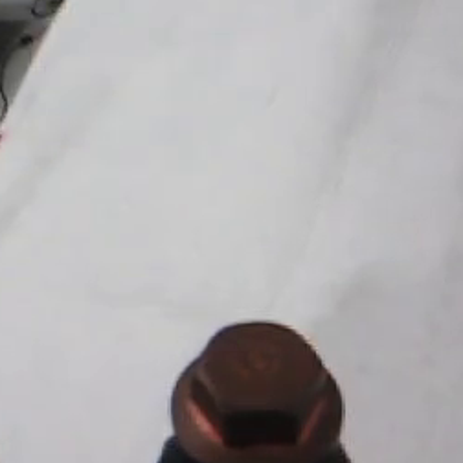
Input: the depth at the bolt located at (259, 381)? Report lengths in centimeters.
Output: 9.5
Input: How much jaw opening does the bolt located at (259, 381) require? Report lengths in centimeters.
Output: 1.5
